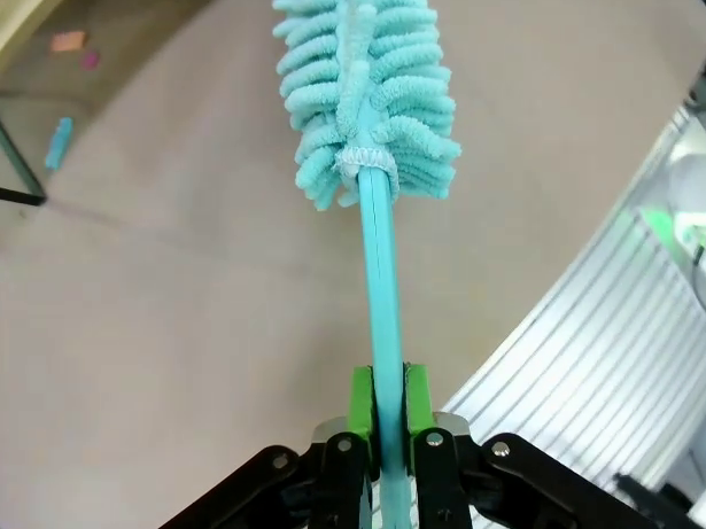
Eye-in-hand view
distance from the spot at (459, 444) to the spot at (85, 212) in centimeters? Leave out the unit.
36.3
Length of the straight line joining the spot at (566, 171) and the spot at (427, 272) in centimeters? Leave out the unit.
16.7
Along the viewing direction, how far away is the spot at (598, 318) in centimeters? Leave out the unit.
49.7
Say which is more distant from the camera: the spot at (459, 444) or the spot at (427, 272).
spot at (427, 272)
